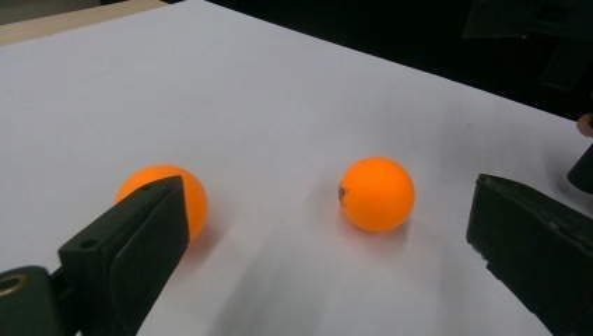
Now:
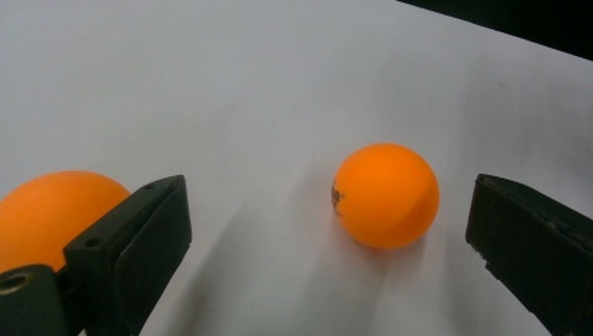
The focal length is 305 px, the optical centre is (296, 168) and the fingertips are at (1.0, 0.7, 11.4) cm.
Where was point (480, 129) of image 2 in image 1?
[452, 156]
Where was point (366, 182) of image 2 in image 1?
[364, 180]
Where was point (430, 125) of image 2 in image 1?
[413, 152]
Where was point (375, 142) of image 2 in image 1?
[371, 156]
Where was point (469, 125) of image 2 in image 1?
[443, 153]
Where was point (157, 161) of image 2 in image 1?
[205, 172]
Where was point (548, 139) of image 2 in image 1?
[506, 165]
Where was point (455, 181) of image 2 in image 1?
[430, 190]
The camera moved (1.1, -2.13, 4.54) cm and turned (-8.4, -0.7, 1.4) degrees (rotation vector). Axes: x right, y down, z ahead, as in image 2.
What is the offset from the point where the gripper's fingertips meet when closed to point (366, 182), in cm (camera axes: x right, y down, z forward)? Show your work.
Match in image 1: (364, 180)
Lens distortion: small
With the camera's turn undone = (364, 180) rotated by (8.4, 0.7, -1.4) degrees = (368, 133)
Parallax in y = 133 − 182 = -49 px
Pixels from centre = 133 − 168 = -35 px
Depth = (focal length × move down − pixels from centre × move ahead) ÷ parallax = (305 × (-2.13) − (-35) × 4.54) ÷ (-49) = (-649.65 − (-158.9)) ÷ (-49) = -490.75 ÷ (-49) = 10.0 cm
Right of the camera = (x − centre x) × depth ÷ focal length = (366 − 296) × 10.0 ÷ 305 = 2.3 cm
Down from the camera = (y − centre y) × depth ÷ focal length = (182 − 168) × 10.0 ÷ 305 = 0.5 cm
Offset = (right, down, depth) − fingertips = (2.3, 0.5, 10.0) − (1.0, 0.7, 11.4) = (1.3, -0.2, -1.4) cm
Would the fingertips close on that exact spot? yes
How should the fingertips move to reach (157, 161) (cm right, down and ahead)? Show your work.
Match in image 1: (205, 172)
Lens distortion: small
With the camera's turn undone = (205, 172) rotated by (8.4, 0.7, -1.4) degrees = (208, 129)
Parallax in x = 208 − 157 = 51 px
Pixels from centre = 208 − 296 = -88 px
Depth = (focal length × move right − pixels from centre × move ahead) ÷ parallax = (305 × 1.1 − (-88) × 4.54) ÷ 51 = (335.5 − (-399.52)) ÷ 51 = 735.02 ÷ 51 = 14.4 cm
Right of the camera = (x − centre x) × depth ÷ focal length = (157 − 296) × 14.4 ÷ 305 = -6.6 cm
Down from the camera = (y − centre y) × depth ÷ focal length = (161 − 168) × 14.4 ÷ 305 = -0.3 cm
Offset = (right, down, depth) − fingertips = (-6.6, -0.3, 14.4) − (1.0, 0.7, 11.4) = (-7.6, -1.0, 3.0) cm
Would the fingertips close on that exact spot? no
